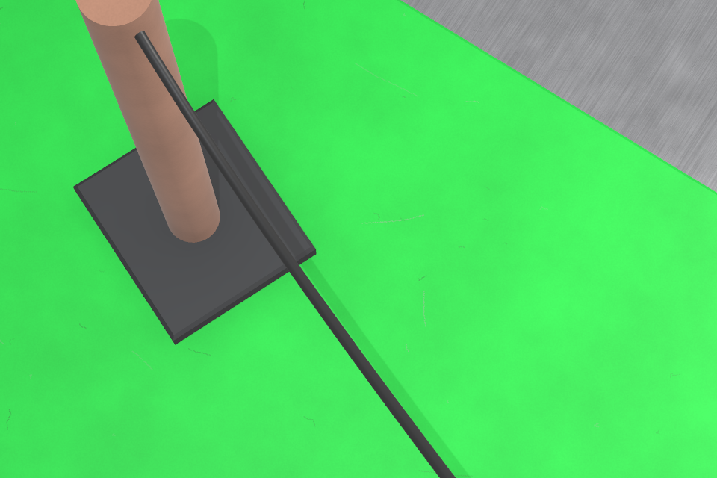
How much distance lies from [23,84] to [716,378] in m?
0.41

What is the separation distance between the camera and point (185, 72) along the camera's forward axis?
3.097ft

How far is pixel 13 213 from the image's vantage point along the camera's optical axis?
3.031 feet

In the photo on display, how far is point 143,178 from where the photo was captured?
913 mm

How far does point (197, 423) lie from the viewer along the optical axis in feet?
2.94

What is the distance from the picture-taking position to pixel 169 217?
86.6 centimetres

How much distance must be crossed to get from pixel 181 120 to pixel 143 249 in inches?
7.35

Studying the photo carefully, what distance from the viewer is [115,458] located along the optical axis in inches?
35.07

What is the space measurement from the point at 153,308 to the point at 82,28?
0.551 ft

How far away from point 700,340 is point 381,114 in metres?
0.21

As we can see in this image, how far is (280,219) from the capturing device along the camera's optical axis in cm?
90.8

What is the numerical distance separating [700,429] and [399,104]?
0.24 meters

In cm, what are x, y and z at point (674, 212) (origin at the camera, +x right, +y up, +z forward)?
(17.0, 1.4, 92.5)

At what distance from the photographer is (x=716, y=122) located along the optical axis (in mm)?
1789

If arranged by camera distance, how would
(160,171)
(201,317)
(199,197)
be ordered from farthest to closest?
(201,317) > (199,197) > (160,171)

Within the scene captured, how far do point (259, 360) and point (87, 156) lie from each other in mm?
147

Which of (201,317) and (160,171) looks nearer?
(160,171)

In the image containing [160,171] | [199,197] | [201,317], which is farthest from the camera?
[201,317]

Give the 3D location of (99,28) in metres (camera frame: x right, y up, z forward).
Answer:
(-0.092, 0.075, 0.612)

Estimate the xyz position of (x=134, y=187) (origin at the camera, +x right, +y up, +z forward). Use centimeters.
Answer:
(-11.9, 2.7, 91.2)

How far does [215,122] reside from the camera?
92.1 centimetres

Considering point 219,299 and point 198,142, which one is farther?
point 219,299

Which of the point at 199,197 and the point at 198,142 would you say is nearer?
the point at 198,142
